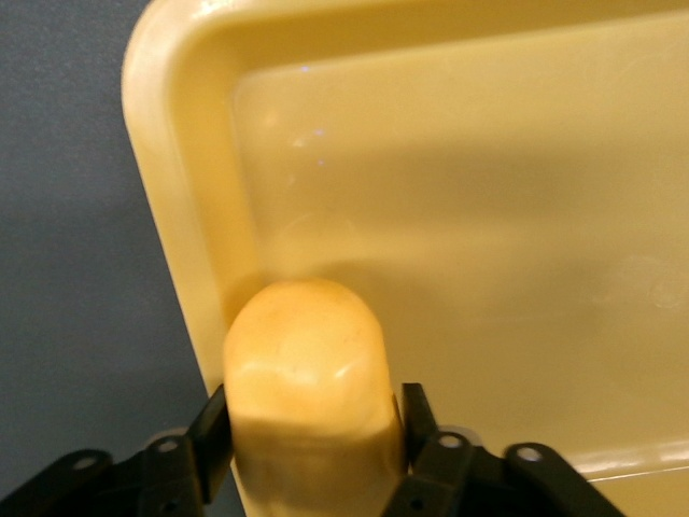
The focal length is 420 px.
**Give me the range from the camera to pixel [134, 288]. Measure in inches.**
approx. 6.8 in

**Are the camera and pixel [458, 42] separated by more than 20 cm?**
no

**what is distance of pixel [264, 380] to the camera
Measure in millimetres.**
approx. 118 mm

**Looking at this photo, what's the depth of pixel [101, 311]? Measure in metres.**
approx. 0.176 m

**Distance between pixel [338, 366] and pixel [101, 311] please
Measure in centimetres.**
approx. 11.8 cm

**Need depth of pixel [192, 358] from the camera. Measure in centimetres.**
approx. 18.6 cm

